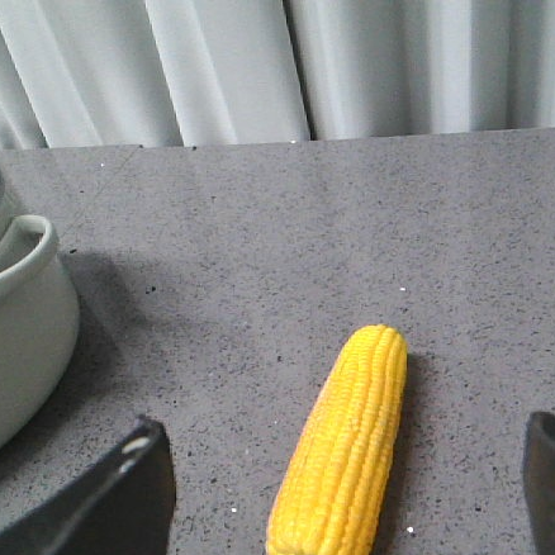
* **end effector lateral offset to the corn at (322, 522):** Left: 8 mm.
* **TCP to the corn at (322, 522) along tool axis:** 127 mm.
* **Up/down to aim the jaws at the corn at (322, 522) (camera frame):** Down.
